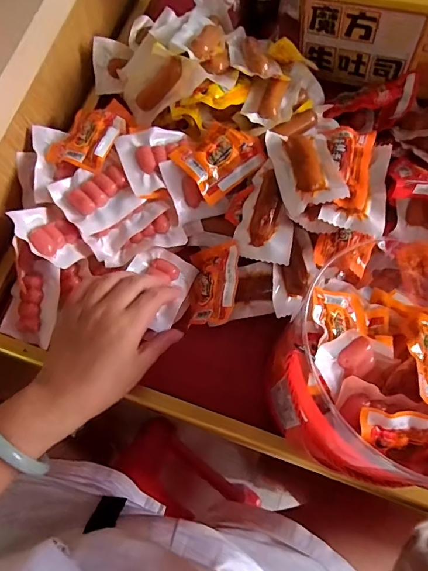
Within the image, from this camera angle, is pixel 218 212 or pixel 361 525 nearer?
pixel 218 212

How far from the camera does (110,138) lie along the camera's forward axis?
1.363 feet

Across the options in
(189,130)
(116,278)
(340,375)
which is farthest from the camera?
(189,130)

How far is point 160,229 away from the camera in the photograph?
1.391 ft

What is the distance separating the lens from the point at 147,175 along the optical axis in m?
0.412

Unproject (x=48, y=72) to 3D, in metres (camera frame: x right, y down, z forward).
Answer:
(-0.177, -0.229, 0.422)

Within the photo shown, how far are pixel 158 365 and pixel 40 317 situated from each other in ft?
0.445

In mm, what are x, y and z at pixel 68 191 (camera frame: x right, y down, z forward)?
(-150, -97, 404)

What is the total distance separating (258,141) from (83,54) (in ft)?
0.807

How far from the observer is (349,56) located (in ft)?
1.586

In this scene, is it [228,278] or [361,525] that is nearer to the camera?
[228,278]

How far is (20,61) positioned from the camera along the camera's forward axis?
37.4 cm

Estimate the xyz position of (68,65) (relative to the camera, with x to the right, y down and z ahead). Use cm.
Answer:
(-17.0, -25.8, 46.0)

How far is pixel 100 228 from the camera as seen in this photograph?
39.2 cm

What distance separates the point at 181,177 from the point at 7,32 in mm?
206

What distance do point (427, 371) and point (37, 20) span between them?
47.1 centimetres

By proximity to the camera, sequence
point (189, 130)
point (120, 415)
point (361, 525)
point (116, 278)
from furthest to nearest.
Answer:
point (120, 415), point (361, 525), point (189, 130), point (116, 278)

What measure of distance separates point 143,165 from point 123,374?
215 mm

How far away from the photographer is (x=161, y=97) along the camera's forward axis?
0.443 meters

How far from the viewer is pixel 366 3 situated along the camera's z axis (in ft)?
1.387

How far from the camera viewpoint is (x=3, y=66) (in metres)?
0.359

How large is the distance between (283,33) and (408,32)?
175 millimetres

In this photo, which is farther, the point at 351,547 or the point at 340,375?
the point at 351,547
